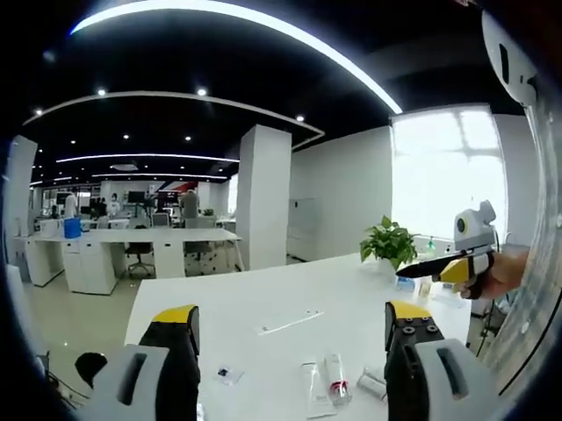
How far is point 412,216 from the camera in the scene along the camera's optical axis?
6.653 feet

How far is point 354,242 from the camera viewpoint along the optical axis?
109.43 inches

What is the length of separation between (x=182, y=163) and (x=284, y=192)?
3864 millimetres

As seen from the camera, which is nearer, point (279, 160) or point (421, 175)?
point (421, 175)

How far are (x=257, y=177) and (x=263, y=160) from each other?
298 mm

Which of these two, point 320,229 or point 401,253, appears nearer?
point 401,253

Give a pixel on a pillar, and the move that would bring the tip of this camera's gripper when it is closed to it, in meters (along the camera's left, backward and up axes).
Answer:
(262, 197), offset (0.411, -2.677, 0.418)

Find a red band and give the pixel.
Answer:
(338, 384)

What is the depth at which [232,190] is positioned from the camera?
5.500 meters

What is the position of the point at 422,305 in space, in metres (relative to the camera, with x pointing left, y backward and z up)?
(-0.604, -0.614, -0.379)

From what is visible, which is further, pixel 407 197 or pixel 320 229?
pixel 320 229

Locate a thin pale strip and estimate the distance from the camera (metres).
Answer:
(290, 322), 0.595 metres

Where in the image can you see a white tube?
(313, 387)

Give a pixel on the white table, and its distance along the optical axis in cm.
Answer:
(263,289), 87.0 cm

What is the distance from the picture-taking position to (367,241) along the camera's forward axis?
1.124m

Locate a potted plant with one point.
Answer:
(389, 242)

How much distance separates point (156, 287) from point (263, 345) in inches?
25.28

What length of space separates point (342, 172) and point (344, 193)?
1.217ft

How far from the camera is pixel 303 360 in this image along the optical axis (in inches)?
15.57

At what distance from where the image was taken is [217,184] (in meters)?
5.666

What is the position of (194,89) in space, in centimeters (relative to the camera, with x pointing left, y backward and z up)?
(125.3, -174.4, 175.9)

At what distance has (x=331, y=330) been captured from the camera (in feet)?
1.776

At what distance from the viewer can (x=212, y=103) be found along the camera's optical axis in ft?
7.780
